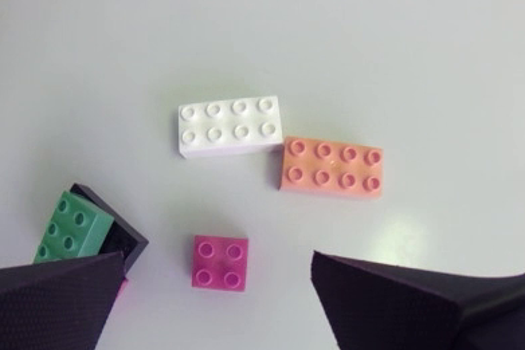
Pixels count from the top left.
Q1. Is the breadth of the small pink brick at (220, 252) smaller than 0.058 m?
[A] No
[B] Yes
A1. B

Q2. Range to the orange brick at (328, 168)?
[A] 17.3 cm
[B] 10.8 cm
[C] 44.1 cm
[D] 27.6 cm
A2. A

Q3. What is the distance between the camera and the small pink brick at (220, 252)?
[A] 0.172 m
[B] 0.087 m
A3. A

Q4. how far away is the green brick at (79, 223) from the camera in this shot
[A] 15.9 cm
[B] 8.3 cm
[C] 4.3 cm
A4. A

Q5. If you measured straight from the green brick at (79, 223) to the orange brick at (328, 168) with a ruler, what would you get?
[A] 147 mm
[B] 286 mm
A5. A

